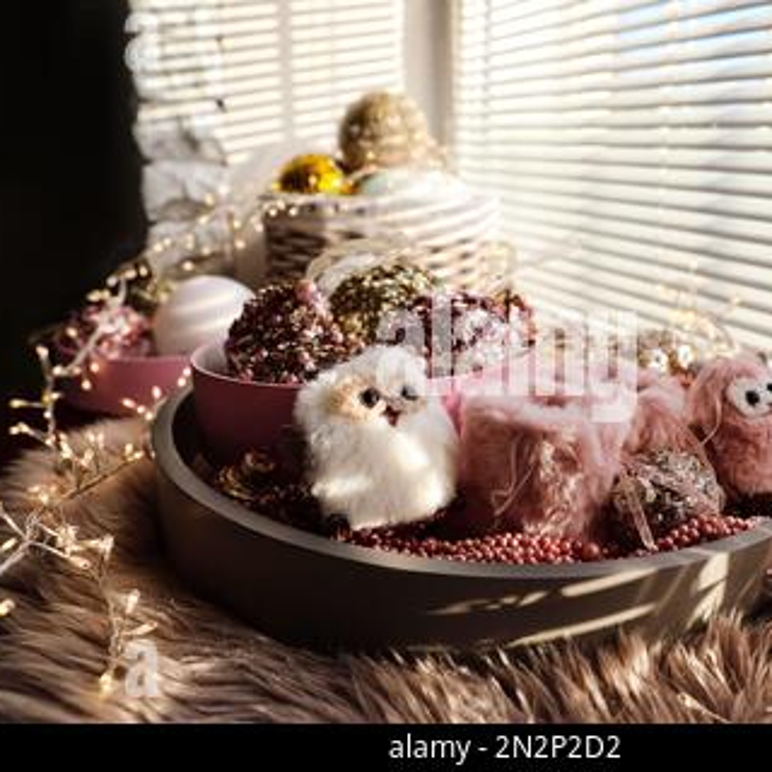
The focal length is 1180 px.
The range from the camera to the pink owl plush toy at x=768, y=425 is 0.63 m.
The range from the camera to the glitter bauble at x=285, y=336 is 0.67 m.
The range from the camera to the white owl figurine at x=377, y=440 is 0.59 m.
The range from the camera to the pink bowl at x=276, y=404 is 0.66 m.
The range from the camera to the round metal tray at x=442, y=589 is 0.55 m.
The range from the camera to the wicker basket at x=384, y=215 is 0.98 m.
